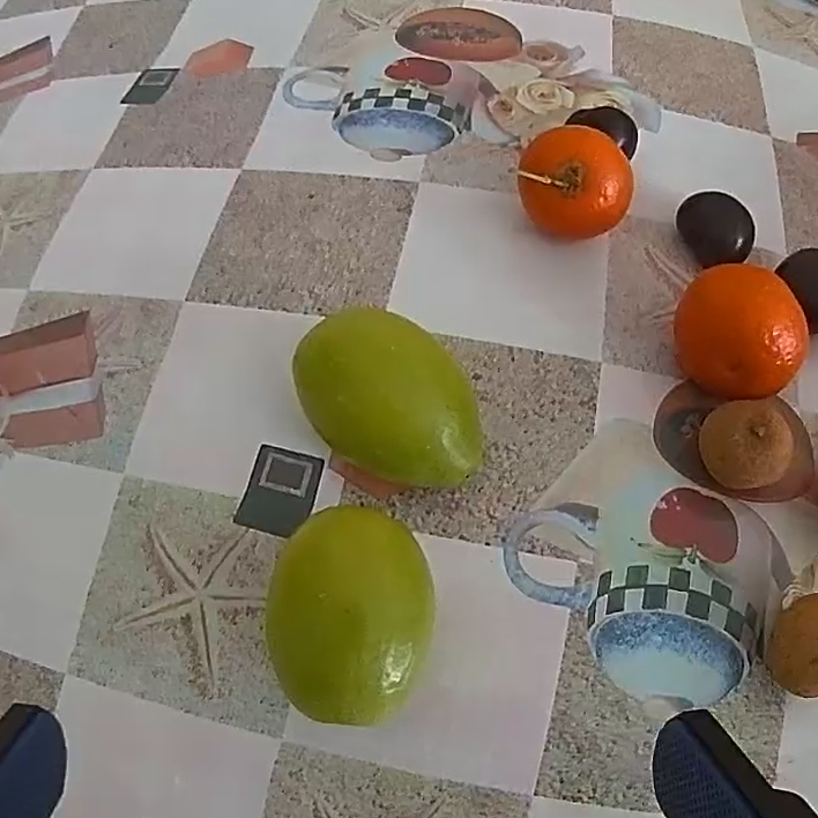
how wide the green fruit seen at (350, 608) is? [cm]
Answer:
3.8 cm
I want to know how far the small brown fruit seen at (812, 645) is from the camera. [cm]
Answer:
14.7 cm
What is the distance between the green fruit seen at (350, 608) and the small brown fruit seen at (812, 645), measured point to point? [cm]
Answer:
11.5 cm
